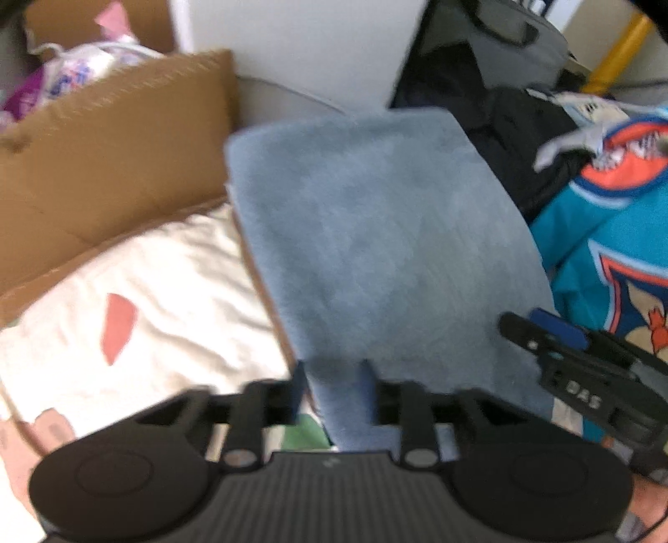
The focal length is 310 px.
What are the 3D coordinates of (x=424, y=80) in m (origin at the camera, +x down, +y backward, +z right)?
(-0.364, -0.411, 0.160)

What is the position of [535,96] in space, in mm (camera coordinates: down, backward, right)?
(-342, -355, 350)

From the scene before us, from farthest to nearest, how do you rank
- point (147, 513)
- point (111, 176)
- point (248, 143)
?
1. point (111, 176)
2. point (248, 143)
3. point (147, 513)

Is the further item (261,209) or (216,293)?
(216,293)

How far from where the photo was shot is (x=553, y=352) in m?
0.15

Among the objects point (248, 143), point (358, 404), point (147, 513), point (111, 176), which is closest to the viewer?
point (147, 513)

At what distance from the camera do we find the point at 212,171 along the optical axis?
0.968ft

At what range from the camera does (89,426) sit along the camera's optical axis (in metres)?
0.24

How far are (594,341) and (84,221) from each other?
531 millimetres

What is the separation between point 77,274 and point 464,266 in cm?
42.5

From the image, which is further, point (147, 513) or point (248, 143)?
point (248, 143)

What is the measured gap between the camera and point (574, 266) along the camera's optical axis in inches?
10.07

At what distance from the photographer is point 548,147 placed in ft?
1.23

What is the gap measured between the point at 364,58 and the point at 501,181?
0.768ft

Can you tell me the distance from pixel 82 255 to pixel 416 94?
0.51m

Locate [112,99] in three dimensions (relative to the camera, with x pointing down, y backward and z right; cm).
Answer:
(-15.9, -16.5, -17.4)

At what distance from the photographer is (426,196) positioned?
9.25 inches

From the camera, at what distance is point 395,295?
20.1cm

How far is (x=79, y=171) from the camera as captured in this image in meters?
0.22

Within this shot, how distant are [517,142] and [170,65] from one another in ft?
1.54

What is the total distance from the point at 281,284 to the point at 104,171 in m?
0.24

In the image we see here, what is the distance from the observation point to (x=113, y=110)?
17.4 centimetres

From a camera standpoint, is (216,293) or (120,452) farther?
(216,293)
